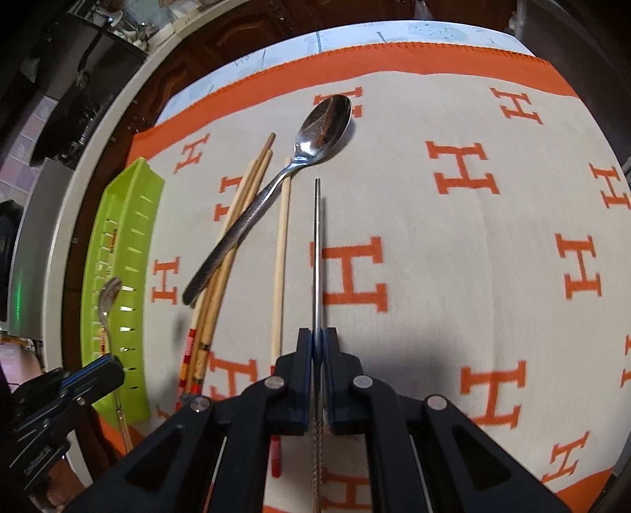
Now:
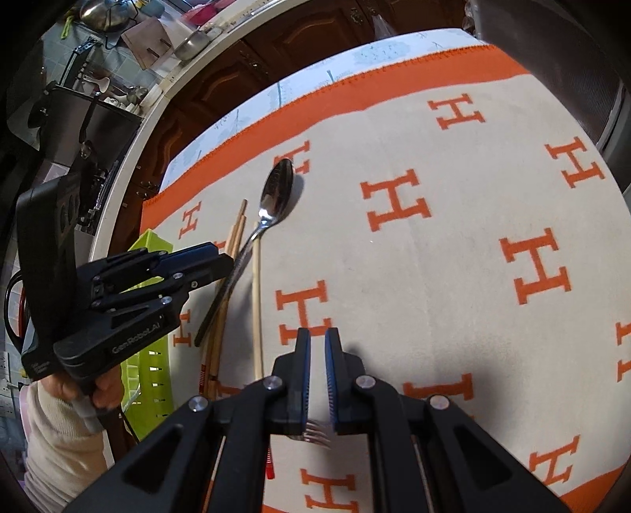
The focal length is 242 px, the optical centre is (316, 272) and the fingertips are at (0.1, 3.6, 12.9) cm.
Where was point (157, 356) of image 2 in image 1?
[130, 314]
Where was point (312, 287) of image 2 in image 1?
[363, 243]
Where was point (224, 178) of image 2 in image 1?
[244, 111]
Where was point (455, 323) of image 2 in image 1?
[515, 307]
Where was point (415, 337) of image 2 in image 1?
[477, 317]
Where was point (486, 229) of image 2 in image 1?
[545, 221]
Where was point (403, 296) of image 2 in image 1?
[469, 270]
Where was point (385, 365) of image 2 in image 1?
[445, 344]
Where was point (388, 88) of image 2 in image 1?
[450, 63]
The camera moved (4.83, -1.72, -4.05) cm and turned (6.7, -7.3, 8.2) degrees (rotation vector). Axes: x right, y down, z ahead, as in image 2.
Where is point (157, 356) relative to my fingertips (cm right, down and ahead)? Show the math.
Match in image 1: (130, 314)
Lens distortion: too large to triangulate
Depth ~ 24.4 cm
Right of the camera ~ -20.2 cm
Down from the camera ~ 10.7 cm
From the fingertips = (right, down, depth) - fingertips = (-20.2, 10.7, 24.4) - (0.1, 3.6, 12.9) = (-20.3, 7.1, 11.5) cm
Would closing now pinch that exact spot? no
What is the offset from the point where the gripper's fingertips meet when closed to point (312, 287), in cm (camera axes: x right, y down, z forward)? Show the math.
Match in image 1: (363, 243)
Lens distortion: small
With the camera's turn undone = (363, 243) rotated by (-6.7, 7.3, -8.2) degrees = (393, 262)
Parallax in x = 393 - 312 = 81 px
Pixels from centre = 393 - 316 = 77 px
Depth = (focal length * move right - pixels from centre * move ahead) / parallax = (242 * 4.83 - 77 * (-4.05)) / 81 = (1168.86 - (-311.85)) / 81 = 1480.71 / 81 = 18.3 cm
Right of the camera = (x - centre x) * depth / focal length = (312 - 316) * 18.3 / 242 = -0.3 cm
Down from the camera = (y - centre y) * depth / focal length = (287 - 272) * 18.3 / 242 = 1.1 cm
From the fingertips = (right, down, depth) - fingertips = (-0.3, 1.1, 18.3) - (0.1, 3.6, 12.9) = (-0.4, -2.5, 5.4) cm
Would closing now pinch that exact spot? no
